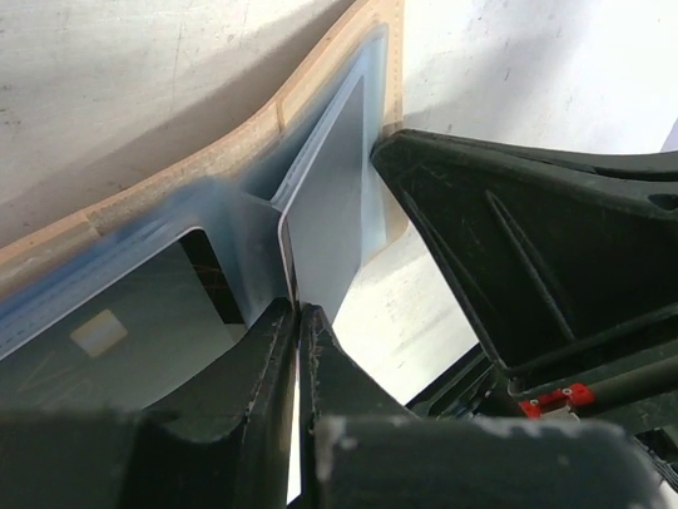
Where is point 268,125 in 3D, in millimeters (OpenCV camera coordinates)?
(-17, -31, 130)

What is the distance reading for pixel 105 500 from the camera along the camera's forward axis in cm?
3.1

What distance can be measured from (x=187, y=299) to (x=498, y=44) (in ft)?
0.487

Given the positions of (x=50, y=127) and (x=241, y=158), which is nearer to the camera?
(x=50, y=127)

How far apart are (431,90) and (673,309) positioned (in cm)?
9.9

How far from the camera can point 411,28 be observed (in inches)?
6.32

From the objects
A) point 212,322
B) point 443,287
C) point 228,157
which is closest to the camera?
point 228,157

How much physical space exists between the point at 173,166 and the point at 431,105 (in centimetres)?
10.5

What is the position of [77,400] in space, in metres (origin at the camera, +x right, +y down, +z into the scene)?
(-0.063, 0.035, 0.128)

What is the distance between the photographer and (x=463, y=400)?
44.2 cm

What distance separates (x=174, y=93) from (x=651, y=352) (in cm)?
13.3

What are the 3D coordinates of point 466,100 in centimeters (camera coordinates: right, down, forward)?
(4.9, -5.9, 20.9)

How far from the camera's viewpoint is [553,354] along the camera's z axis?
0.524 feet

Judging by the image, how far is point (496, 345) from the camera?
172 millimetres

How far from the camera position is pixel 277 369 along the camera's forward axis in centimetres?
9.7

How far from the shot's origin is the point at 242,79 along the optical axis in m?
0.124

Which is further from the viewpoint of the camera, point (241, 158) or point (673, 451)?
point (673, 451)

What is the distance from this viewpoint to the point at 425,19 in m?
0.163

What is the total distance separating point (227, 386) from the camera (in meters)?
0.086

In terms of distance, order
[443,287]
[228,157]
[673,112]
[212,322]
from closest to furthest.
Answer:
[228,157], [212,322], [443,287], [673,112]

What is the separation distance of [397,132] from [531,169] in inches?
1.67

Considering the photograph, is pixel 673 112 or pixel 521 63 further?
pixel 673 112

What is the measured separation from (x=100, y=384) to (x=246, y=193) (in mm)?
59
